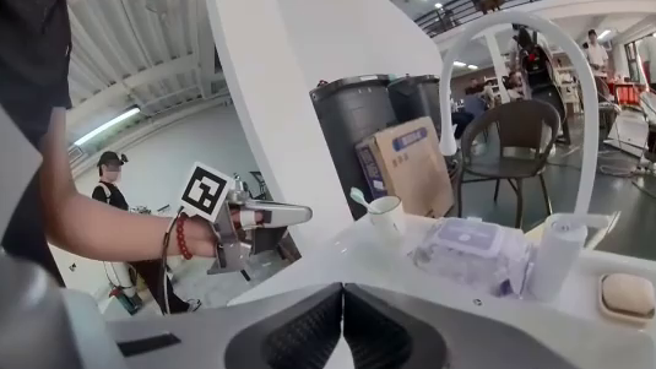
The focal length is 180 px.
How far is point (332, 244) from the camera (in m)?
0.467
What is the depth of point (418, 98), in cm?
140.8
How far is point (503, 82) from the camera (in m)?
3.140
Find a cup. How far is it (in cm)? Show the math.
Position in the image: (388, 229)
Opposite edges: (387, 196), (387, 243)
Apparent span = 243 - 196 = 47 px
Actual span ≈ 10.7 cm
Distance from the camera = focal length · actual span / apparent span = 180 · 10.7 / 47 = 41.0 cm
